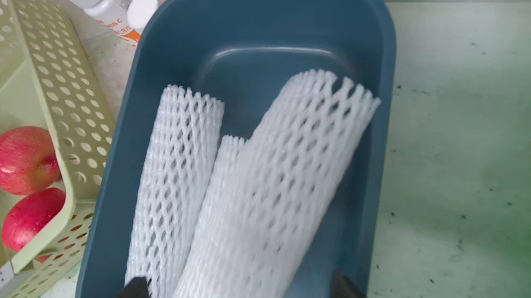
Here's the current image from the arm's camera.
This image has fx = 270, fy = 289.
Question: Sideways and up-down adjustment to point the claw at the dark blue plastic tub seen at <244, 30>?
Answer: Right 0.003 m, up 0.059 m

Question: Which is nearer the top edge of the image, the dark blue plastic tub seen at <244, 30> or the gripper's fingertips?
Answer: The dark blue plastic tub seen at <244, 30>

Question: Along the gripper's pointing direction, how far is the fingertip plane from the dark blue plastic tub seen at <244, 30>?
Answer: 0.171 m

